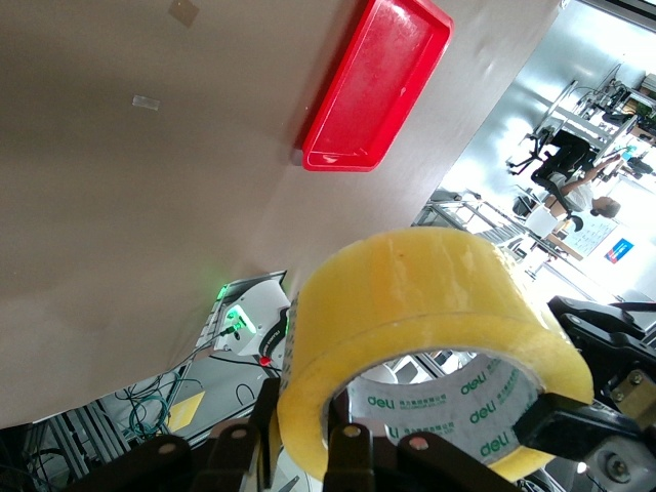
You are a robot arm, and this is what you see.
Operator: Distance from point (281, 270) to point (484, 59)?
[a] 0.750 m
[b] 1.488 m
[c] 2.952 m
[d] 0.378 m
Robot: a
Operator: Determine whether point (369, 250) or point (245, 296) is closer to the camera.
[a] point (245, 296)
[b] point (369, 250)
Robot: b
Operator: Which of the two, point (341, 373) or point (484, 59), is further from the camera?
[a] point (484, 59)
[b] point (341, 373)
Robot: a
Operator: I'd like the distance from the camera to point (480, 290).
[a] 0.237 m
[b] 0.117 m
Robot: b
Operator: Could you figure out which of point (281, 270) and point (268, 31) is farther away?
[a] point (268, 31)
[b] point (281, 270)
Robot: b
